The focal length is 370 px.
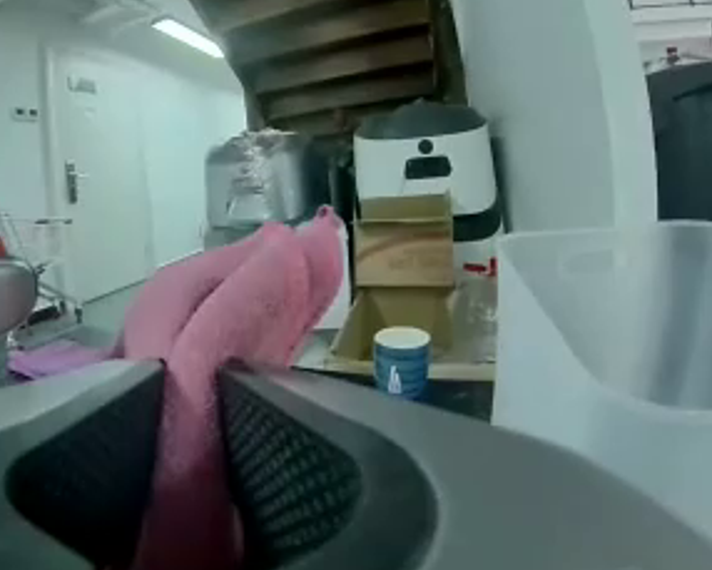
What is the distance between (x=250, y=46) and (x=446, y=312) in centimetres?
183.7

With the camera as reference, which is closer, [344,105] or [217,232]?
[217,232]

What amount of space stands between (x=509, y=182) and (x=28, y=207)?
8.909 feet

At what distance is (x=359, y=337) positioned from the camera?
1.279 metres

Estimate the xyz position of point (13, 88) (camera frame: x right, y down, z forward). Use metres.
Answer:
(-2.116, -1.186, 1.478)

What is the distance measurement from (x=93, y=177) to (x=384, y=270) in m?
2.406

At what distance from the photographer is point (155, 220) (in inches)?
122.36

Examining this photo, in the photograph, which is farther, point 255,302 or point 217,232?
point 217,232

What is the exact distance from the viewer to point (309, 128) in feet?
8.237

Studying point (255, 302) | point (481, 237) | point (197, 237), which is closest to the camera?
point (255, 302)

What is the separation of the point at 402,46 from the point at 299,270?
2.365 metres

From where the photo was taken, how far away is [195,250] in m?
3.796

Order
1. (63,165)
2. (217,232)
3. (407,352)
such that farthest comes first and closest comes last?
1. (63,165)
2. (217,232)
3. (407,352)

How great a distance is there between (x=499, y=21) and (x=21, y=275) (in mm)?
1564

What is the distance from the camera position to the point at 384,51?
2.043 m

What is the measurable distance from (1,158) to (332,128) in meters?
2.258

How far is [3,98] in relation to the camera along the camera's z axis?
4.682 feet

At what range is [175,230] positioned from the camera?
3432mm

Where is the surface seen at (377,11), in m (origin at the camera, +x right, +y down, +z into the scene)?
(0.223, -1.435, 1.772)

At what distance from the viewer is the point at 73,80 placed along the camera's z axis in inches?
76.81

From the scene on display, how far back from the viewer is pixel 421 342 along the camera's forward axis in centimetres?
55.6

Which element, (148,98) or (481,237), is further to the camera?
(148,98)

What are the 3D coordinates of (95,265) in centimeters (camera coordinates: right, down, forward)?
(-195.0, -6.1, 244.4)
